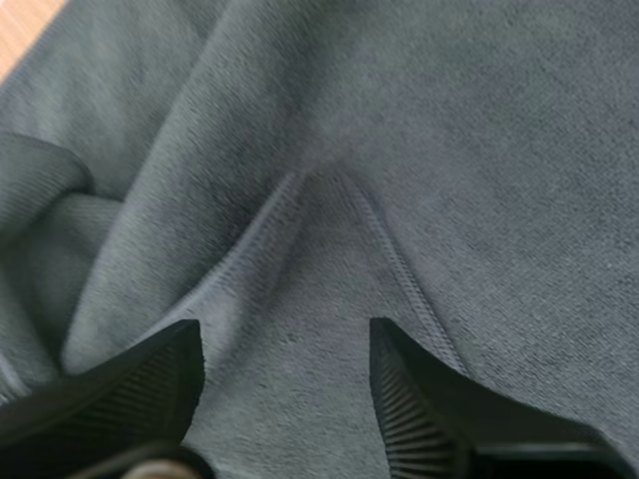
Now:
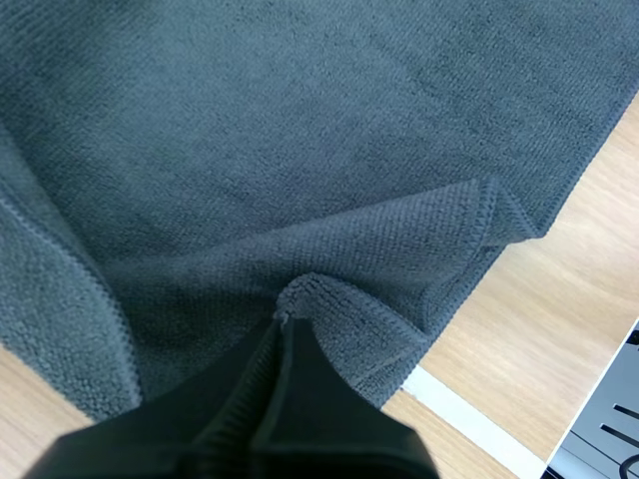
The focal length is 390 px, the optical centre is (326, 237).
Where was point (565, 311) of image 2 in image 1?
out of view
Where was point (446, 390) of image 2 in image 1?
out of view
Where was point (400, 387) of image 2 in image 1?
out of view
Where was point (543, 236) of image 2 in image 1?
out of view
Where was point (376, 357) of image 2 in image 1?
out of view
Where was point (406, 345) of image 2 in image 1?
out of view
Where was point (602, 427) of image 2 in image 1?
out of view
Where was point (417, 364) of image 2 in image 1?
out of view
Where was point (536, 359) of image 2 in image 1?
out of view
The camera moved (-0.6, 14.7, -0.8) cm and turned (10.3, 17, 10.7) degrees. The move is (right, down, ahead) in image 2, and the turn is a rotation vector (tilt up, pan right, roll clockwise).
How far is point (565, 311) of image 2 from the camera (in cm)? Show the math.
In image 1: out of view, so can't triangulate
Estimated depth ≈ 17.1 cm
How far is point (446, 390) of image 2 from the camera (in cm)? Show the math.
In image 1: out of view, so can't triangulate
Estimated depth ≈ 16.5 cm
